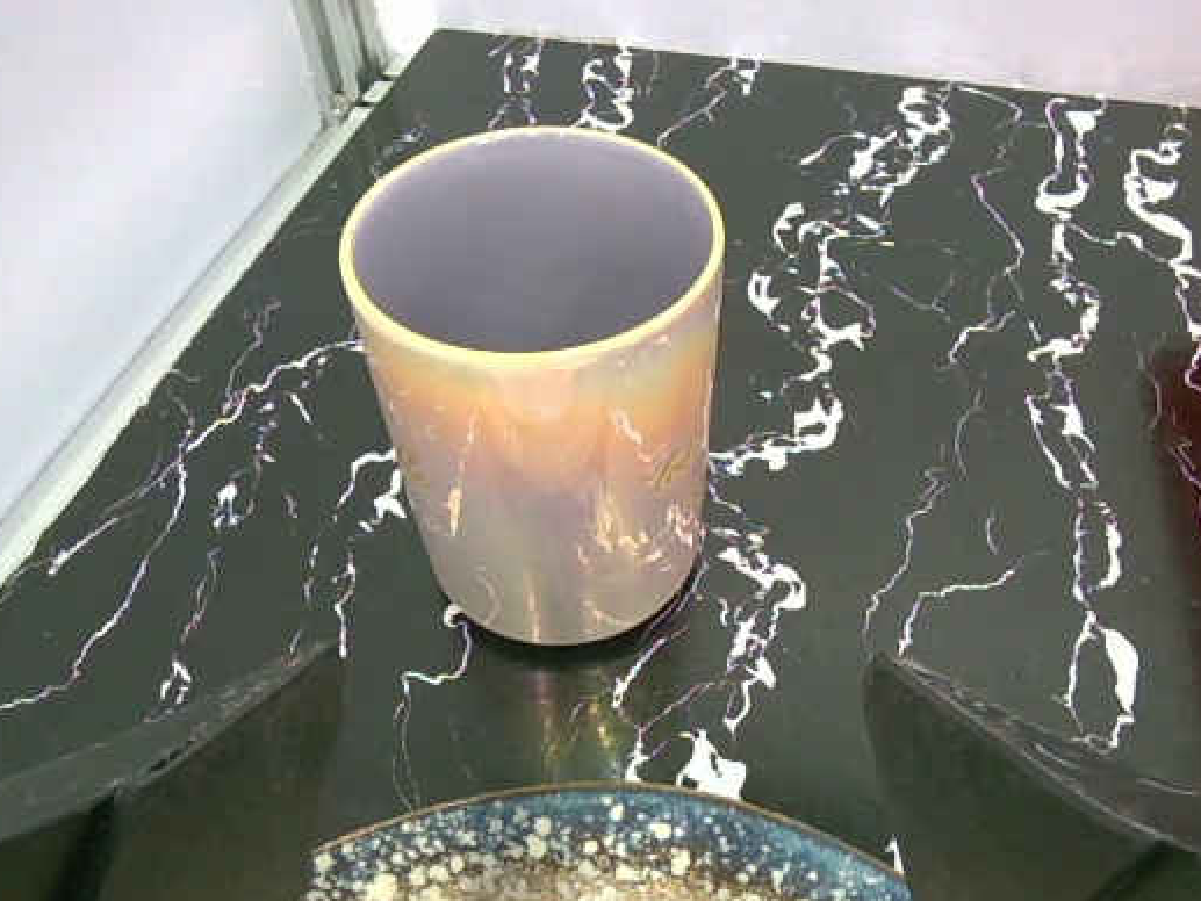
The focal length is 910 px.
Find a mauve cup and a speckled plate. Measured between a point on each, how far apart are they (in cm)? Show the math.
Mauve cup: at (530, 270), depth ≈ 24.6 cm
Speckled plate: at (737, 869), depth ≈ 21.7 cm
Difference across the image ≈ 16.2 cm
Depth difference = 24.6 − 21.7 = 2.9 cm
Straight-line distance = √(difference across the image² + depth difference²) = √(16.2² + 2.9²) = 16.5 cm
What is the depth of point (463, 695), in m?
0.263
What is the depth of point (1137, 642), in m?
0.269
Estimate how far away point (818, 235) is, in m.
0.390
